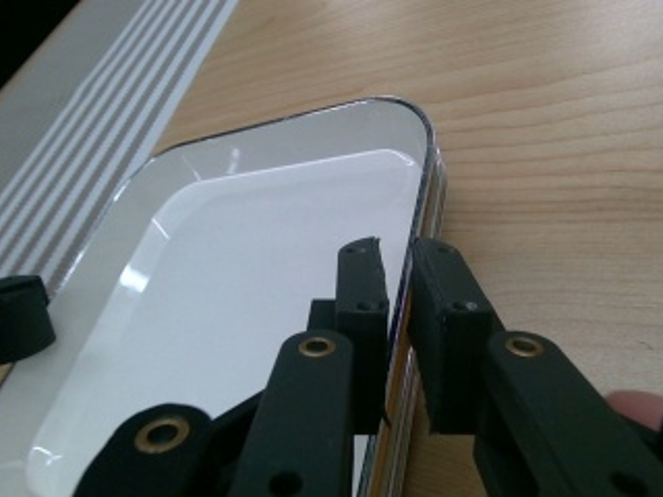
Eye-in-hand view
By my estimate, point [504, 313] is 12.9 cm from the camera.
A straight line from point [378, 174] to point [344, 189] would be 1.4 cm long.
In the comparison between point [378, 174] and point [516, 218], the closer to the camera is point [516, 218].
